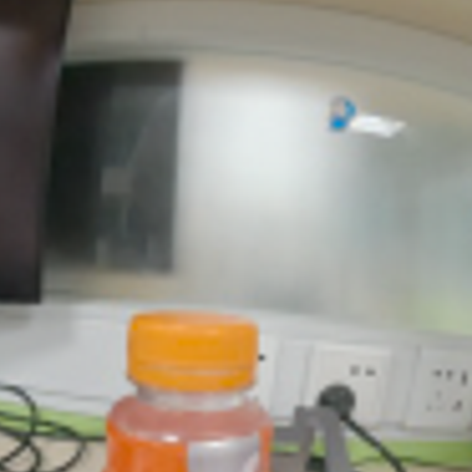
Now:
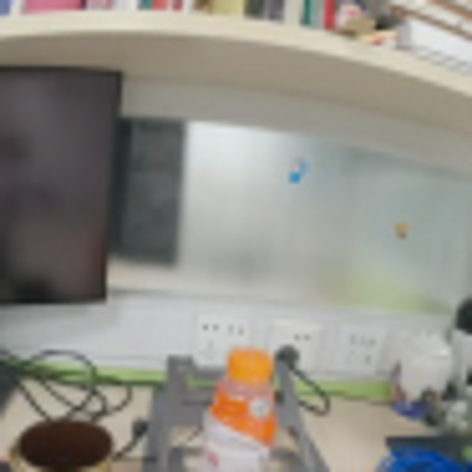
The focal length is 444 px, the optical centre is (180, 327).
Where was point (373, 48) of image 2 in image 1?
out of view
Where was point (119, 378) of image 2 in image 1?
[73, 428]
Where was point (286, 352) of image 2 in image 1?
[335, 394]
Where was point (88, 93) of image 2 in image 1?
[27, 6]
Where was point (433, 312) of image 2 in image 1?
out of view
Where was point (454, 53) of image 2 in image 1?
out of view
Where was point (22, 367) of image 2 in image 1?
out of view
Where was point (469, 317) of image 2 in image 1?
out of view
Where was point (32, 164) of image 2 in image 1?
out of view
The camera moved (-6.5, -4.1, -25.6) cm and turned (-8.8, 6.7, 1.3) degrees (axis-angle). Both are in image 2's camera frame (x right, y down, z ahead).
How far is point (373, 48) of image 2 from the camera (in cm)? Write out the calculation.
Match in image 1: out of view, so can't triangulate
Estimated depth ≈ 33.2 cm
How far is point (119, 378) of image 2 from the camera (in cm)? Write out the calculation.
Match in image 1: (73, 428)
Lens distortion: small
Corrected for the turn = (73, 428) rotated by (8.8, -6.7, -1.3) degrees = (21, 363)
Disparity in x = 21 - 119 = -98 px
Pixels from centre = 21 - 180 = -159 px
Depth = (focal length · move right - pixels from centre · move ahead) / disparity = (444 · (-6.5) - (-159) · (-25.6)) / (-98) = (-2886 - 4070.4) / (-98) = -6956.4 / (-98) = 71.0 cm
